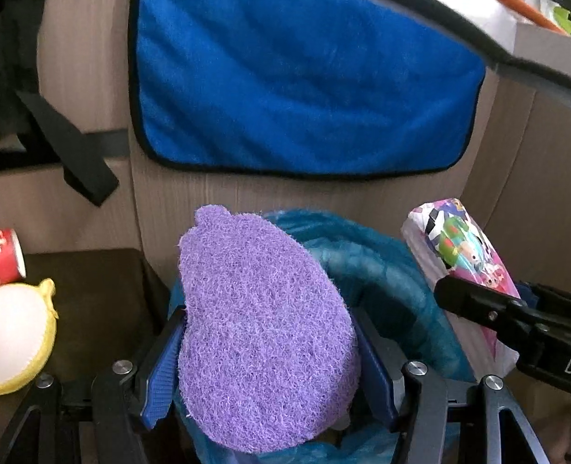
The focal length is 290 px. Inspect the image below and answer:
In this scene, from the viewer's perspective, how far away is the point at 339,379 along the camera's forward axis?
3.53 inches

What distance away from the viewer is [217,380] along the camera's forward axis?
8.1cm

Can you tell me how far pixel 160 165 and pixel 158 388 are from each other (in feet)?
0.609

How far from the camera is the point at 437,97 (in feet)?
0.788

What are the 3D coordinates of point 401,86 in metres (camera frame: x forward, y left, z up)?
(0.223, -0.109, 0.134)

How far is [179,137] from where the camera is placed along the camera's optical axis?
7.81 inches

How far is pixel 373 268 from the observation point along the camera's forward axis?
11.40 inches

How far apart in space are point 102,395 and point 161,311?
219mm

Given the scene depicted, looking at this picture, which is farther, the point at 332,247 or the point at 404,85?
the point at 332,247

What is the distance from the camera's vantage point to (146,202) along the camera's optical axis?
0.234 m

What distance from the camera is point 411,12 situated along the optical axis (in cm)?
19.6

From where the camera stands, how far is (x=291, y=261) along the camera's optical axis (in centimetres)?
11.7

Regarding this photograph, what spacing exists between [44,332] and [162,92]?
19.8 centimetres

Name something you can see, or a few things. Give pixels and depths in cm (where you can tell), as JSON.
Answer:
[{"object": "purple scrub sponge", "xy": [263, 334], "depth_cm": 9.4}, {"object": "grey countertop", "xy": [546, 61]}, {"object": "dark low table", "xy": [92, 293], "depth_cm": 20.3}, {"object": "blue towel", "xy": [301, 80], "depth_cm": 19.9}, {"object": "blue bag", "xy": [384, 274], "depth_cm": 28.6}, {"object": "tissue pack", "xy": [462, 256], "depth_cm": 13.4}]

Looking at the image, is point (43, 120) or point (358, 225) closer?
point (43, 120)

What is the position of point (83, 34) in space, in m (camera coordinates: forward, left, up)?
(0.132, 0.146, 0.148)

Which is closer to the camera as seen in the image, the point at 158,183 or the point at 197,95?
the point at 197,95

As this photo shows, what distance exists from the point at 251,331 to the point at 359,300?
9.26 inches
